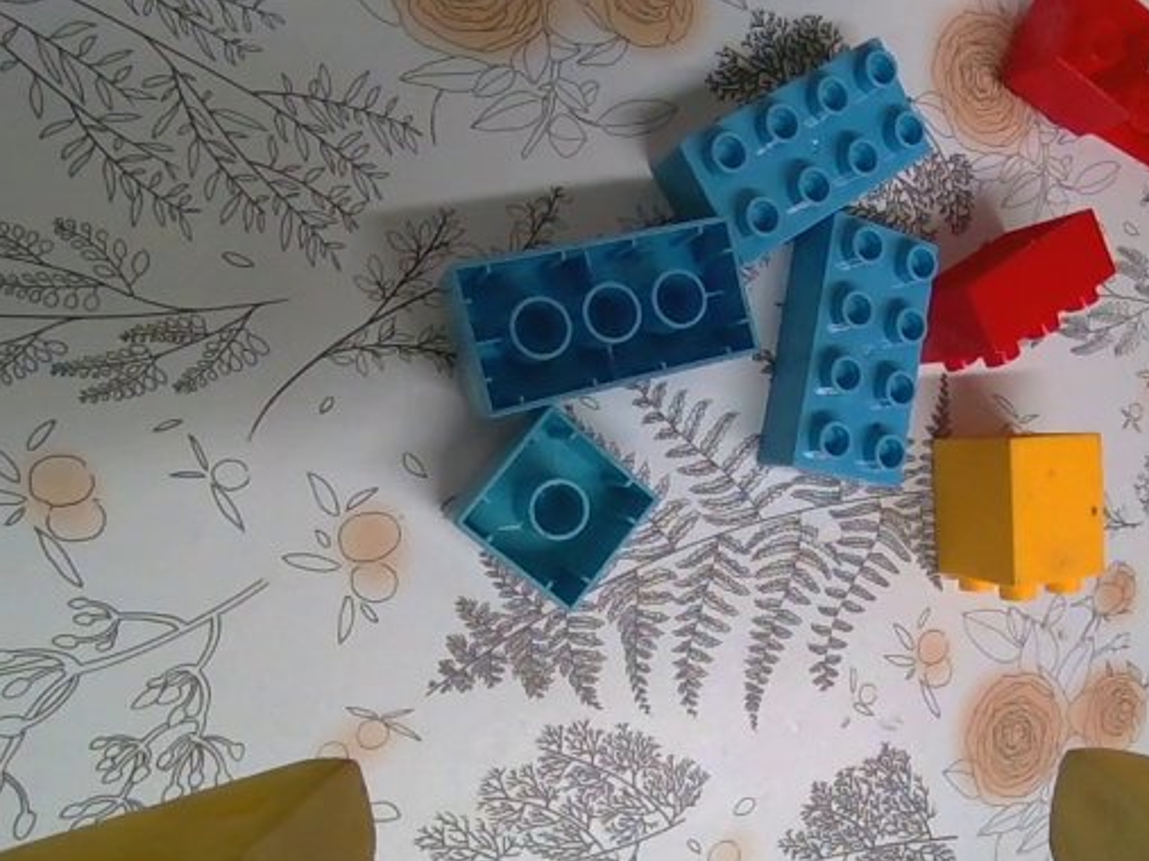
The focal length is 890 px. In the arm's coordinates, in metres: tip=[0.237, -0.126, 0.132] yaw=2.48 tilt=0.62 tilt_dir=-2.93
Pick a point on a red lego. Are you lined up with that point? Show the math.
Red lego: pixel (1082, 44)
Going straight down, the gripper lands at: (493, 626)
Gap right in the image ≈ 0.157 m
Gap up in the image ≈ 0.150 m
Image right, in the arm's axes = (cos(yaw), sin(yaw)) = (cos(2.48), sin(2.48)) = (-0.789, 0.614)
Image up, in the arm's axes = (-sin(yaw), cos(yaw)) = (-0.614, -0.789)
Move = gap right · image right + gap up · image up = 0.157 · (-0.789, 0.614) + 0.150 · (-0.614, -0.789) = (-0.216, -0.022) m
Target = tip + move = (0.237, -0.126) + (-0.216, -0.022) = (0.021, -0.148) m
Length of the move = √((-0.216)² + (-0.022)²) = 0.217 m
Lined up (within 0.02 m)? 0.217 ≥ 0.02, so no
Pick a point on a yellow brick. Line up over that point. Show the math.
Yellow brick: pixel (1016, 497)
Going straight down, the gripper lands at: (493, 626)
Gap right in the image ≈ 0.126 m
Gap up in the image ≈ 0.027 m
Image right, in the arm's axes = (cos(yaw), sin(yaw)) = (cos(2.48), sin(2.48)) = (-0.789, 0.614)
Image up, in the arm's axes = (-sin(yaw), cos(yaw)) = (-0.614, -0.789)
Move = gap right · image right + gap up · image up = 0.126 · (-0.789, 0.614) + 0.027 · (-0.614, -0.789) = (-0.116, 0.056) m
Target = tip + move = (0.237, -0.126) + (-0.116, 0.056) = (0.121, -0.070) m
Length of the move = √((-0.116)² + 0.056²) = 0.129 m
Lined up before the move (within 0.02 m)? 0.129 ≥ 0.02, so no
